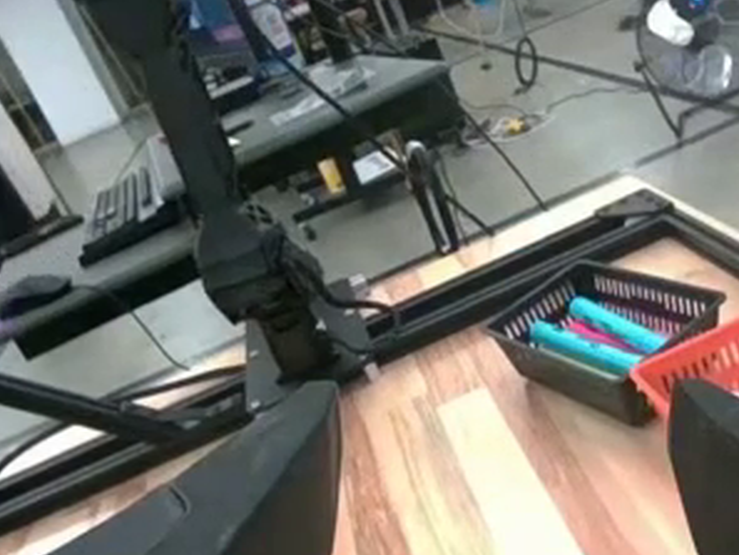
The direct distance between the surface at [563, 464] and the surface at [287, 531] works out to 48.5 centimeters.
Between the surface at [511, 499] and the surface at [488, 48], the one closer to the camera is the surface at [511, 499].
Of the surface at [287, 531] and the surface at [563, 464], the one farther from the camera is the surface at [563, 464].
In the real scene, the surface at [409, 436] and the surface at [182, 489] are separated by 57.4 centimeters, point to point.
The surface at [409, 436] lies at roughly 63.8 centimeters from the camera.
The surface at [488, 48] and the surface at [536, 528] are 447.1 centimeters apart.
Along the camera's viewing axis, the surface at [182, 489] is 7.6 centimeters out.
